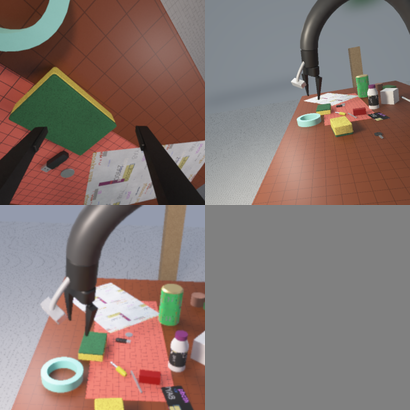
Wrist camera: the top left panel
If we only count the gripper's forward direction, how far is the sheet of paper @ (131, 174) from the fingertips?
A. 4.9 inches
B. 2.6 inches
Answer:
A
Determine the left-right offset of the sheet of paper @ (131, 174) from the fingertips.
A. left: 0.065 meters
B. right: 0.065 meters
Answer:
B
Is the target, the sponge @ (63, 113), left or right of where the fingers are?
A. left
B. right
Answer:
A
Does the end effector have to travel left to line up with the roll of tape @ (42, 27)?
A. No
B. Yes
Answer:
B
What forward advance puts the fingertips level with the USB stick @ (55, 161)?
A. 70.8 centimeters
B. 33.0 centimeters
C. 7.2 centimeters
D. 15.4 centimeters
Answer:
C
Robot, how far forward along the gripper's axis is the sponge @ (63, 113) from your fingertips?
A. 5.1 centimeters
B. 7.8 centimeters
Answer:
A
